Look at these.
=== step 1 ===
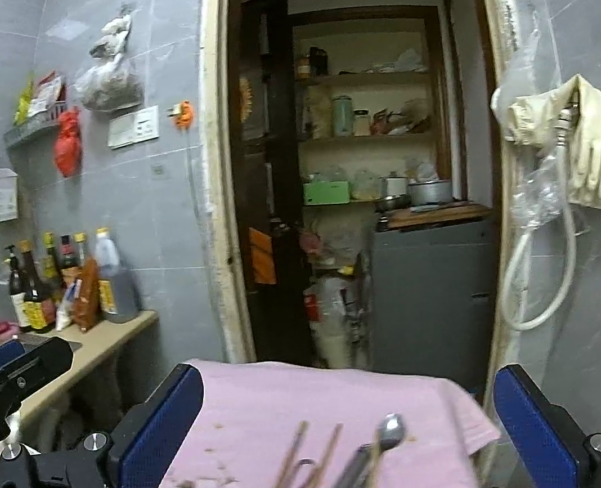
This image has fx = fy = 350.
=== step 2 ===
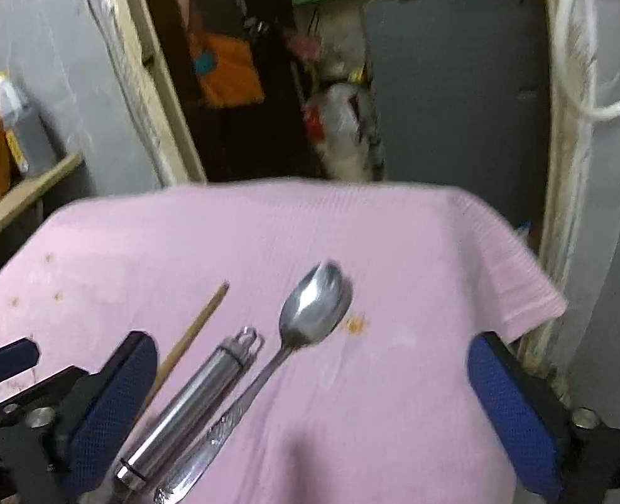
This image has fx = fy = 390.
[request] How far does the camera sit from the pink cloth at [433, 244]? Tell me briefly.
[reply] About 25.0 cm from the camera.
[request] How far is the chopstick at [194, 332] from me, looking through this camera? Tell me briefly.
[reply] Around 23.3 cm.
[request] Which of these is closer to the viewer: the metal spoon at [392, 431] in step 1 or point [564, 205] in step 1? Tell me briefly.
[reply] Pretty sure it's the metal spoon at [392, 431] in step 1.
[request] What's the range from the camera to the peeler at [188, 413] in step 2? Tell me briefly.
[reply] 18.1 cm.
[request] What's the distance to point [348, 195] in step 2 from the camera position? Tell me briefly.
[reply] The camera is 30.8 cm from point [348, 195] in step 2.
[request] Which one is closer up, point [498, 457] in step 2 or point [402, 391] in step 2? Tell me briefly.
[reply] Going with point [498, 457] in step 2.
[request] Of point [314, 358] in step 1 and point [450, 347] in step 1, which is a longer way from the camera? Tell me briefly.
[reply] The farther one is point [314, 358] in step 1.
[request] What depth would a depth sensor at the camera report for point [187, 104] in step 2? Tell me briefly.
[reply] It's 68.8 cm away.
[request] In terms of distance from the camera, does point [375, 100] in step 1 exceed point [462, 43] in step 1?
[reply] yes
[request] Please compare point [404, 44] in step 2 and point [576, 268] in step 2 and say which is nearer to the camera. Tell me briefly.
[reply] Point [576, 268] in step 2 is the nearer one.
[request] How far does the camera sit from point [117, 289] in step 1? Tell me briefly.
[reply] Estimated at 81.9 cm.
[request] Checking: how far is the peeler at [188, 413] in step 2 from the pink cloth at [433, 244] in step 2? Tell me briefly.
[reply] I get 18.3 cm.
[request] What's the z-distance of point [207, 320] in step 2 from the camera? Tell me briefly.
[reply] Looks like 24.0 cm.
